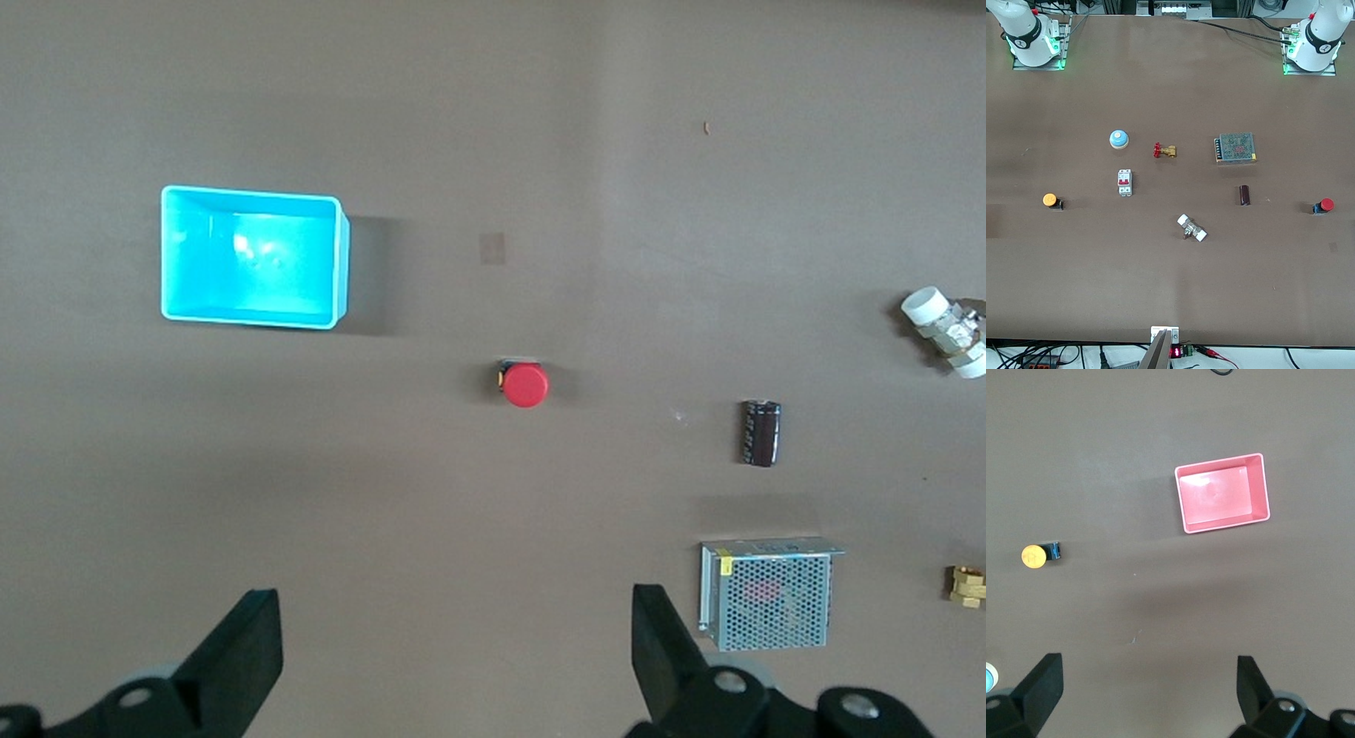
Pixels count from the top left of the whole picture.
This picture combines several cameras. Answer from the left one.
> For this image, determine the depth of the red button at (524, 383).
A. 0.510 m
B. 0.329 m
A.
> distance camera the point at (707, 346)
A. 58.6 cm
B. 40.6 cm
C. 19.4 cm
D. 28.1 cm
A.
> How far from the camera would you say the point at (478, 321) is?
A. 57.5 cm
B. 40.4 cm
A.
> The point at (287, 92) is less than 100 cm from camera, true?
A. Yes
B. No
A.
